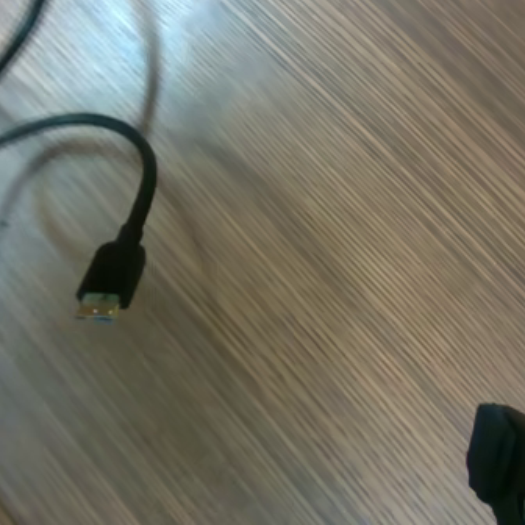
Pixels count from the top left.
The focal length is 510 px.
(1) Sanity check: how long is the plug at x=107, y=289 really?
Solution: Lengthwise, the plug at x=107, y=289 comes in at around 0.038 m.
(2) Exceeds 0.01 m in width: the plug at x=107, y=289? Return a boolean.
Solution: true
(3) What's the z-distance of the plug at x=107, y=289 from the camera?
Solution: The distance between the lens and the plug at x=107, y=289 is 0.227 m.
